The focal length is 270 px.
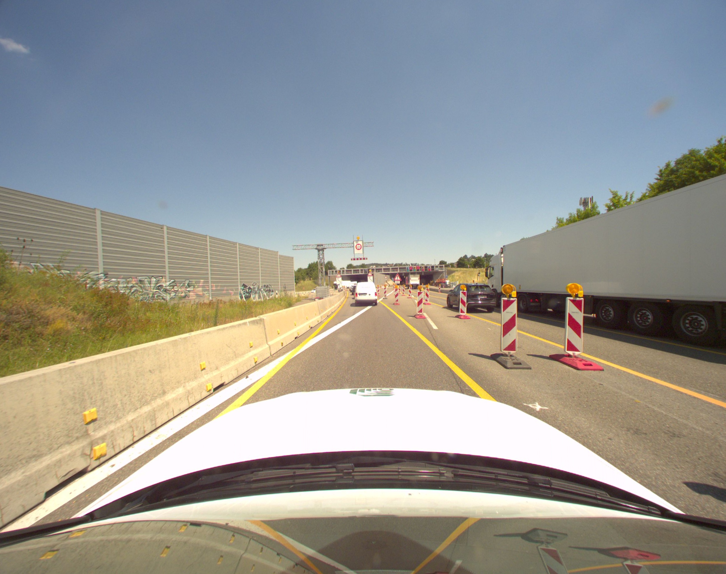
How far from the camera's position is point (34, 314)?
21.5 ft

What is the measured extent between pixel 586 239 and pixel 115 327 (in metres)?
15.5

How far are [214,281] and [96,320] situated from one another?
15516mm

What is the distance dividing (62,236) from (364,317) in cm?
1467

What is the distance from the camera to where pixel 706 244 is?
6551mm

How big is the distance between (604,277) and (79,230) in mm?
22890

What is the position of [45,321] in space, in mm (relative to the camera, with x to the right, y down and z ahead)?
(-7717, 844, 6490)

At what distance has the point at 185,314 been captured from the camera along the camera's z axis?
39.6ft

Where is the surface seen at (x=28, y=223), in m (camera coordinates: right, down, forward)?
(-14.46, -2.59, 11.55)

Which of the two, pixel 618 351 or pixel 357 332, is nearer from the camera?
pixel 618 351

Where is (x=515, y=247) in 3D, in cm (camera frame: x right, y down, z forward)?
(860, -222, 1589)

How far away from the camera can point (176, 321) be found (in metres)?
10.4

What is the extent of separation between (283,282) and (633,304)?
3270 cm

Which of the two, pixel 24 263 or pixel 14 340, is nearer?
pixel 14 340

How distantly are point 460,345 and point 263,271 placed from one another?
2805 centimetres

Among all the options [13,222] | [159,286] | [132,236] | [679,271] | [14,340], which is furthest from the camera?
[159,286]

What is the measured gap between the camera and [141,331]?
309 inches

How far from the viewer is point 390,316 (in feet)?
45.1

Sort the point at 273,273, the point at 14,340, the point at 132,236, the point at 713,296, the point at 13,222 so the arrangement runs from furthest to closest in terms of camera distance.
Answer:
the point at 273,273, the point at 132,236, the point at 13,222, the point at 713,296, the point at 14,340

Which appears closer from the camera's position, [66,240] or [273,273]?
[66,240]

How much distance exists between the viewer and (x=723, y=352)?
5951 mm

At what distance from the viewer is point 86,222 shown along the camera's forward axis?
13.8m

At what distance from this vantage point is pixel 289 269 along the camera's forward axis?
36.5 metres
